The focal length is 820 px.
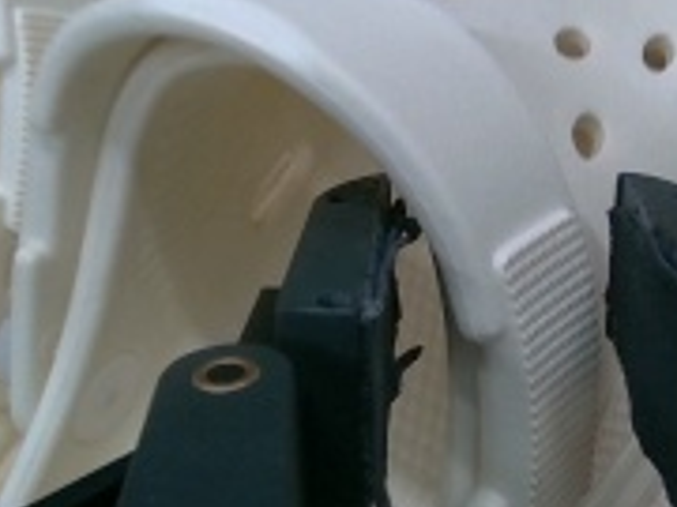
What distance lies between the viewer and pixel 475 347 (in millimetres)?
93

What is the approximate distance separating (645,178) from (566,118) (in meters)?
0.027

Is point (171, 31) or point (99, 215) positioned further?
point (99, 215)

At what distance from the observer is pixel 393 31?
7.8cm

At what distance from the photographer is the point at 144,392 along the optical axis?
144 millimetres

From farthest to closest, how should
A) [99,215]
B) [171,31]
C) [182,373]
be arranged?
[99,215] > [171,31] > [182,373]

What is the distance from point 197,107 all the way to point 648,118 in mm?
70

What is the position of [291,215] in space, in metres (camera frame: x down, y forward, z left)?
(-0.008, 0.168, 0.009)

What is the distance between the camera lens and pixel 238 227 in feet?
0.512

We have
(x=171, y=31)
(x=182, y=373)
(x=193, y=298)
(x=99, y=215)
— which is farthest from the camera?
(x=193, y=298)

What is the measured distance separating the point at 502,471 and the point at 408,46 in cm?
5.2

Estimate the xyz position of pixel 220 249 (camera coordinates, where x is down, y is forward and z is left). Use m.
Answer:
(-0.001, 0.154, 0.021)

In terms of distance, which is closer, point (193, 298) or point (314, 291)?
point (314, 291)

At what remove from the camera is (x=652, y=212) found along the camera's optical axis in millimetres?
85

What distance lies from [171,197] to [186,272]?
0.017 meters

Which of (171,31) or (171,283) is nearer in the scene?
(171,31)

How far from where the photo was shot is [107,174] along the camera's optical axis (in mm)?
126

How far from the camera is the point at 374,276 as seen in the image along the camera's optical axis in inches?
3.17

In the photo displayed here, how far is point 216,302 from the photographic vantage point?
157 mm

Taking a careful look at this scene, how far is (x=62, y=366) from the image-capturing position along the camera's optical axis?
5.46 inches

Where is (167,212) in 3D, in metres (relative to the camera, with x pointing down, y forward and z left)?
(-0.007, 0.137, 0.027)

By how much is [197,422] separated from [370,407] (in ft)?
0.057

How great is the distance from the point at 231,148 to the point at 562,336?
7.8 centimetres
